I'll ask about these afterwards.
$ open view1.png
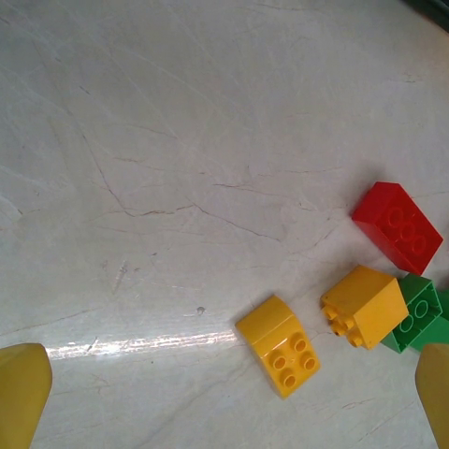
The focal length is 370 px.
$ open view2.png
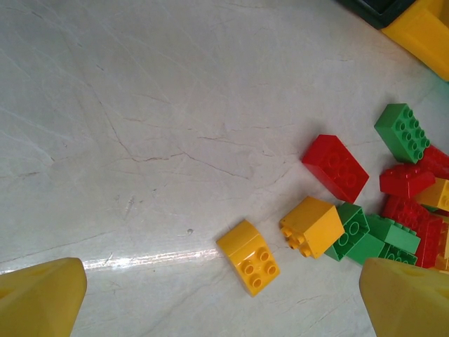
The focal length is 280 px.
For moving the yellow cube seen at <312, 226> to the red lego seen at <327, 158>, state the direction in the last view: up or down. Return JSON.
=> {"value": "up"}
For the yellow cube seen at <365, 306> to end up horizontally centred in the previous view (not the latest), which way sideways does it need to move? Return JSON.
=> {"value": "left"}
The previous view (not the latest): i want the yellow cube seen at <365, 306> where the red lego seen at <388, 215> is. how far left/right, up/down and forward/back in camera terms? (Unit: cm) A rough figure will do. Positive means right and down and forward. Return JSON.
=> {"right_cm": 2, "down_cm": -6, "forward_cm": 1}
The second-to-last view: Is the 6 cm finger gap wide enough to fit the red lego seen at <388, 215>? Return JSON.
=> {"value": true}
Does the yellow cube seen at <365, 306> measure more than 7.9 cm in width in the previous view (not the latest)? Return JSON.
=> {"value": false}
